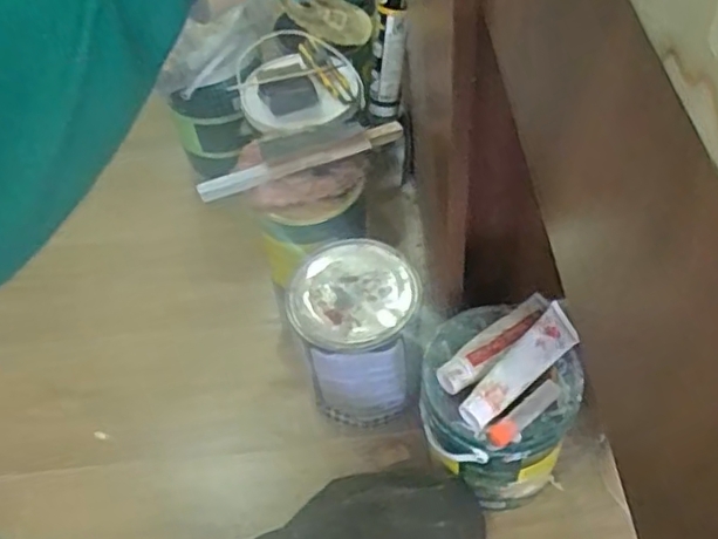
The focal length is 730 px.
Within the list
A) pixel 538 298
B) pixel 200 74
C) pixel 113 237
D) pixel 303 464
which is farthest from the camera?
pixel 113 237

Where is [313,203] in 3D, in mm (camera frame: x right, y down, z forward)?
(-59, -86, 953)

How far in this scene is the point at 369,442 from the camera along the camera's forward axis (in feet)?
3.153

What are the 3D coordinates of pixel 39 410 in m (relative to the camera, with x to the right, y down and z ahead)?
(-0.438, 0.194, 1.027)

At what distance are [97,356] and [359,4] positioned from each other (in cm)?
71.6

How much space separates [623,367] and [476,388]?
27.5cm

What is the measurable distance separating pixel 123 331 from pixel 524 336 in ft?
2.091

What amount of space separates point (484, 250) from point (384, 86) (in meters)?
0.320

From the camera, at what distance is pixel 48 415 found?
40.19 inches

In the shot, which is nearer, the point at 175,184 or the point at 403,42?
the point at 403,42

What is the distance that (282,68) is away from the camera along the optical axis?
3.532ft

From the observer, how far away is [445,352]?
0.800 meters

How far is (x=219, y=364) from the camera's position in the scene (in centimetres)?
106.5

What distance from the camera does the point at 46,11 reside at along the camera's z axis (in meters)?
0.219

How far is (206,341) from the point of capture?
3.591 ft

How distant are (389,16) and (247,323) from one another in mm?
509

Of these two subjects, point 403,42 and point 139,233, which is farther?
point 139,233

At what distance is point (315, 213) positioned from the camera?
948 millimetres

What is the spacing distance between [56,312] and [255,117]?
0.426 m

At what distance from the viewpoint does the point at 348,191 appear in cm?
96.1

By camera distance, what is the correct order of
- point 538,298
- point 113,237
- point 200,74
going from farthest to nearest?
1. point 113,237
2. point 200,74
3. point 538,298

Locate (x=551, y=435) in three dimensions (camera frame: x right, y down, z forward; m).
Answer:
(0.199, 0.172, 0.741)
